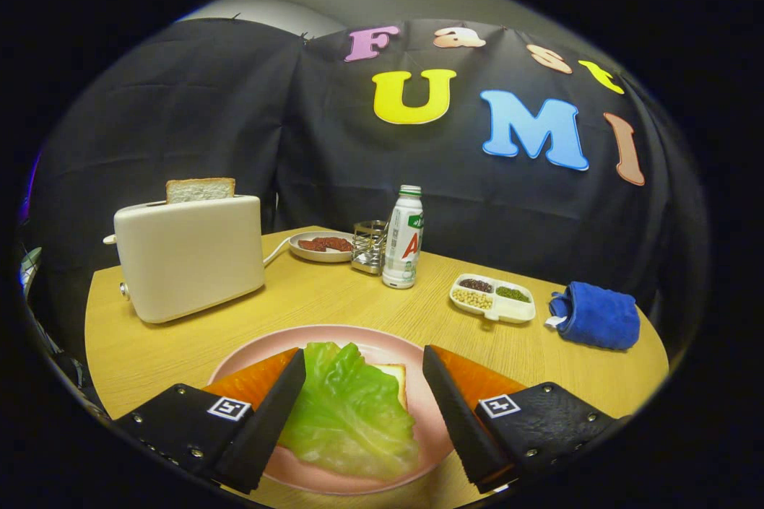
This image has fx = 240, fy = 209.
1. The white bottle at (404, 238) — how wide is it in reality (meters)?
Close to 0.060 meters.
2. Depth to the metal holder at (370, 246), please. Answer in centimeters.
About 47.6 centimeters.
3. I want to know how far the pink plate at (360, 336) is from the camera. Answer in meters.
0.239 meters.
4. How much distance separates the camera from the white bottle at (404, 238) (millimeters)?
It's 397 millimeters away.
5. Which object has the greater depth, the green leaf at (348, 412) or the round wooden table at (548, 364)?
The round wooden table sits farther back.
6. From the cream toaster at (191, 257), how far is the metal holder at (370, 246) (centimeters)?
Around 33.0 centimeters, point to point.
